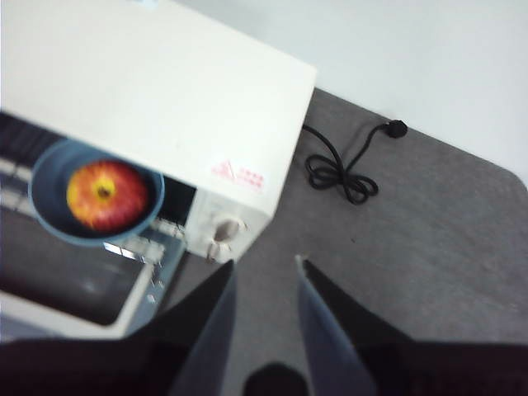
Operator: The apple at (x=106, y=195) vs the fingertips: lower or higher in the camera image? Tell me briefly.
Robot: The apple at (x=106, y=195) is higher in the camera image.
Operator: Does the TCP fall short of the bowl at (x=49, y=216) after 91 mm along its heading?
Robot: Yep
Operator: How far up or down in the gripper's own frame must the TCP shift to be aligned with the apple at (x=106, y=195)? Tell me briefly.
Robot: Move 55 mm down.
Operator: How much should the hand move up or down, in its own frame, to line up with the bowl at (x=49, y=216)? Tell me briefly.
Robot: Move the gripper 72 mm down.
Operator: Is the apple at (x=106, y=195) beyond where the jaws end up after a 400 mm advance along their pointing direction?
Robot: Nope
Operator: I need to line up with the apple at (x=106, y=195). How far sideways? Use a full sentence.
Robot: To be in line with the apple at (x=106, y=195), the fingertips should slide 155 mm left.
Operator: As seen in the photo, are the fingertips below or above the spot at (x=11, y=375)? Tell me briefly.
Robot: The fingertips appear above the spot at (x=11, y=375) in the photo.
